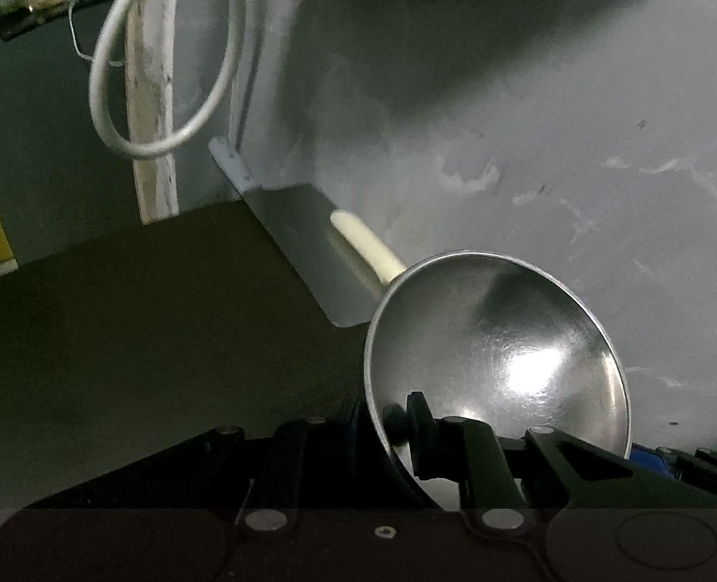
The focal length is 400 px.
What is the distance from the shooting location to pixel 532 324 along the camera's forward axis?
18.6cm

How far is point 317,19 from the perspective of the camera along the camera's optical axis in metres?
0.316

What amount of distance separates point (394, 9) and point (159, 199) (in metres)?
0.487

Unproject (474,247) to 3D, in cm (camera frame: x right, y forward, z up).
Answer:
(7.8, 26.5, 3.0)

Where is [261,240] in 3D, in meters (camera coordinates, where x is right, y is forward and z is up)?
(-0.083, 0.337, 0.043)

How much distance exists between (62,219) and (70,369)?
32.63 inches

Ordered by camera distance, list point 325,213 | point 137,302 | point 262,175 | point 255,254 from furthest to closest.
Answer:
point 262,175, point 325,213, point 255,254, point 137,302

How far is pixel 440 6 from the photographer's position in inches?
8.42

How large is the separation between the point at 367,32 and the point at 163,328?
270 mm

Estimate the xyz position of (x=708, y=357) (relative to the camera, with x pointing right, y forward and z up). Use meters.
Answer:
(0.179, 0.148, -0.033)

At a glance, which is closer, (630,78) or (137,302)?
(630,78)

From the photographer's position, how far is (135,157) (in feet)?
1.326

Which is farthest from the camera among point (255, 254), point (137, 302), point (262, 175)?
point (262, 175)

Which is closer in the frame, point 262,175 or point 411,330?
point 411,330

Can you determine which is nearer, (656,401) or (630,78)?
(630,78)

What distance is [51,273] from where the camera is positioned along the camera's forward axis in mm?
263

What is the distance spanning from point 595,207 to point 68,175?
3.304 feet

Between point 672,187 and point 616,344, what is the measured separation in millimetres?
96

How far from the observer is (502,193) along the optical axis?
233 mm

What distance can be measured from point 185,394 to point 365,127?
0.243 m

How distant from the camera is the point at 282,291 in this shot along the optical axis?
0.302 meters

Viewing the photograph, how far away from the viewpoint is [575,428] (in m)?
0.162

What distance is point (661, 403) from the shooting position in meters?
0.176
